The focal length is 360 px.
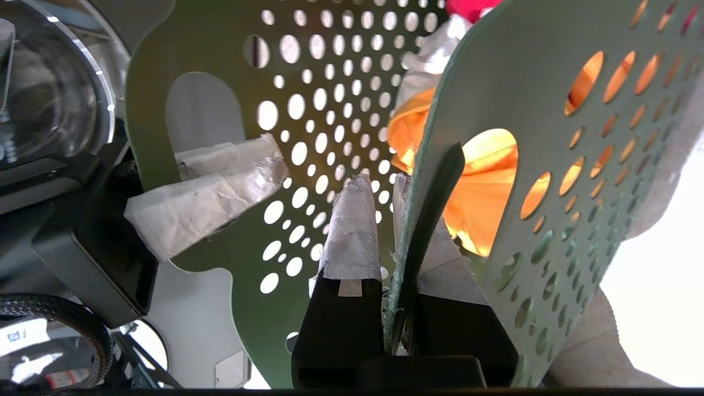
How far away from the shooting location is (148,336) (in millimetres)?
1022

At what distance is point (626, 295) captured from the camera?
0.485 metres

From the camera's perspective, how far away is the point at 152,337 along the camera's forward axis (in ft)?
3.398

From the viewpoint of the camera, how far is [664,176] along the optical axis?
439 mm

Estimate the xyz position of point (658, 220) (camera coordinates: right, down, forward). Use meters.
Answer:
(0.387, 0.034, 0.450)

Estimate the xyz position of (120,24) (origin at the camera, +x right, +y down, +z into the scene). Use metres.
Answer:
(-0.468, -0.338, 0.704)

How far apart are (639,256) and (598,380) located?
0.200 metres

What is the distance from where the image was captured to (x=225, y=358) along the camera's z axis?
1239 millimetres

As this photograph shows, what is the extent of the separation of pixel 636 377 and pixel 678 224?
22.6 centimetres

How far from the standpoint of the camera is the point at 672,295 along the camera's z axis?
1.505 ft

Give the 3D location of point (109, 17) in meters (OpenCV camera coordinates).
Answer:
(-0.479, -0.343, 0.687)

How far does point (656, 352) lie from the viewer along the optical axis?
0.478 m

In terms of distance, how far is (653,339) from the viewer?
1.565 ft

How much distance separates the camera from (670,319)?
0.464 metres
